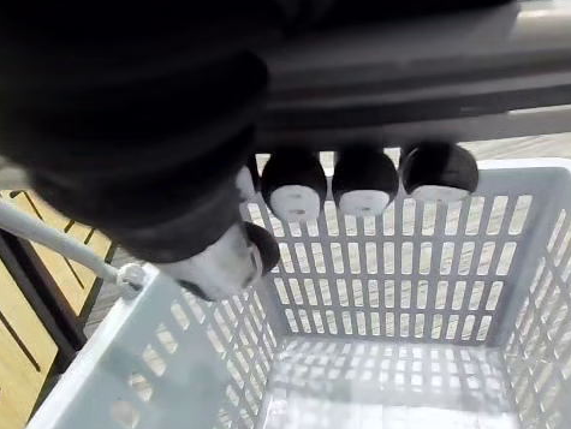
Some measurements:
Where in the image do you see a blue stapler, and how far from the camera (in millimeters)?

I don't see any blue stapler in this image.

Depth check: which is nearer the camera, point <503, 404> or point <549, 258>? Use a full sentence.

Of point <503, 404> and point <549, 258>, the camera is closer to point <549, 258>.

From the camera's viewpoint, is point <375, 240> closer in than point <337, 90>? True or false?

false

